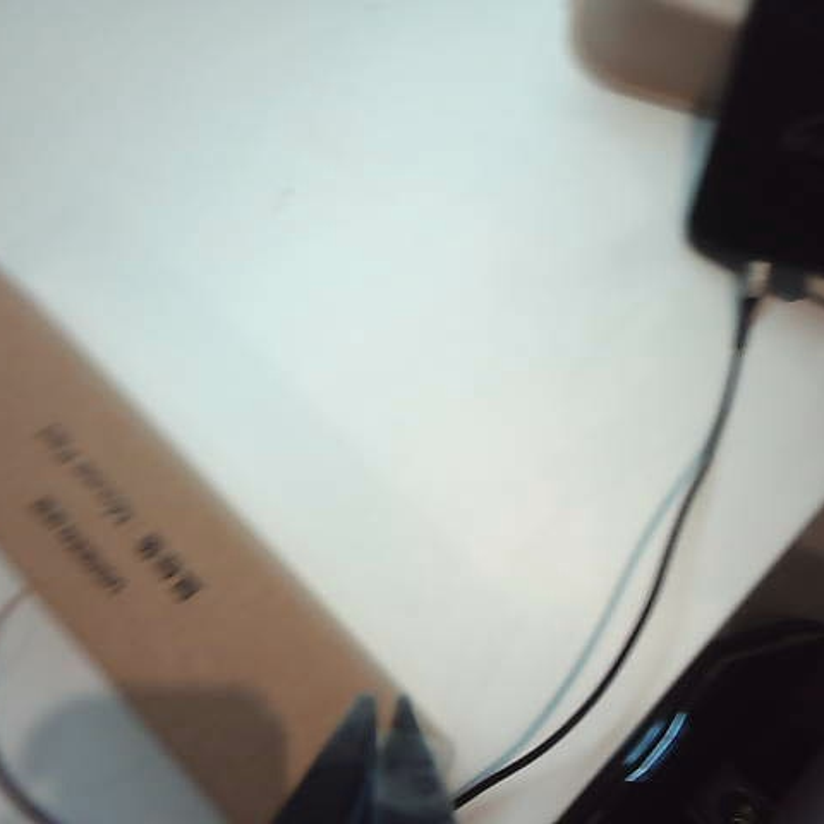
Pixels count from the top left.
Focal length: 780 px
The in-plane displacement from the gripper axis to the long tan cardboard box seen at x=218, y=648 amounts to 8 centimeters left and 13 centimeters down.
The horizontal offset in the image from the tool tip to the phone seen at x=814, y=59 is 18 centimeters right.
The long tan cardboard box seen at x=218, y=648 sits 20 centimeters from the gripper's fingertips.
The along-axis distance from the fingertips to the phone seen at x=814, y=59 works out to 35 centimeters.
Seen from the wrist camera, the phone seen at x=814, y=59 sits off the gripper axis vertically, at 5 centimeters up.
